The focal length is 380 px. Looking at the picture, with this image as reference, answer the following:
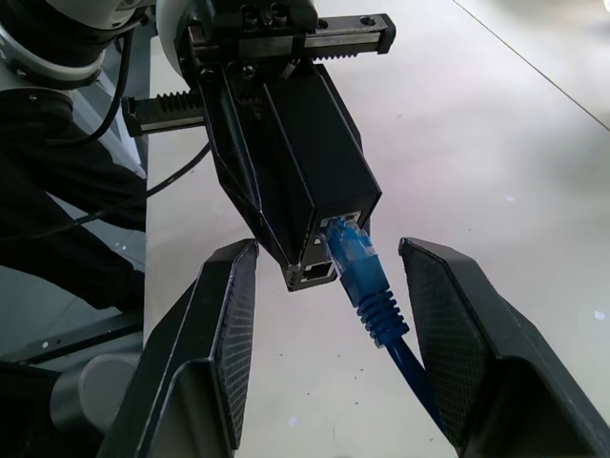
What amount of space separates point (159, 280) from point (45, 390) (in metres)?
0.223

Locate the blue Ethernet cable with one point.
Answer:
(367, 281)

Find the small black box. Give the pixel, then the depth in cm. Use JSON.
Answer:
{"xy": [305, 154], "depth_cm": 10.1}

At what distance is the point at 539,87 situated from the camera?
339 millimetres

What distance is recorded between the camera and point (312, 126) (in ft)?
0.348

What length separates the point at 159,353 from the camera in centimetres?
6.1

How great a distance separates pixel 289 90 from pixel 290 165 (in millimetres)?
26

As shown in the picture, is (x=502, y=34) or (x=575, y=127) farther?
(x=502, y=34)

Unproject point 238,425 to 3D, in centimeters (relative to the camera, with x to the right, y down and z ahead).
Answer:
(-1.2, 3.8, 7.2)

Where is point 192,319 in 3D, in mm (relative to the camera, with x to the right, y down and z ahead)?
(-19, 16, 66)

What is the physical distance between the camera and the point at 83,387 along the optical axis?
367 millimetres

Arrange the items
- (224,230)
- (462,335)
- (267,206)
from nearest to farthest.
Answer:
(462,335), (267,206), (224,230)

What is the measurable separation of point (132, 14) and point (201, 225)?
15.1 cm

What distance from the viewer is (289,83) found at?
0.371ft

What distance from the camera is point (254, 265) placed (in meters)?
0.102

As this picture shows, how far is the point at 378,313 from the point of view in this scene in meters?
0.090

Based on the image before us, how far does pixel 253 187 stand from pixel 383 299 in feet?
0.155

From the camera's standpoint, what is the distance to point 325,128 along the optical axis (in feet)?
0.350

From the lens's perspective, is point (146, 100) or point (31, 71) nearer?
point (146, 100)
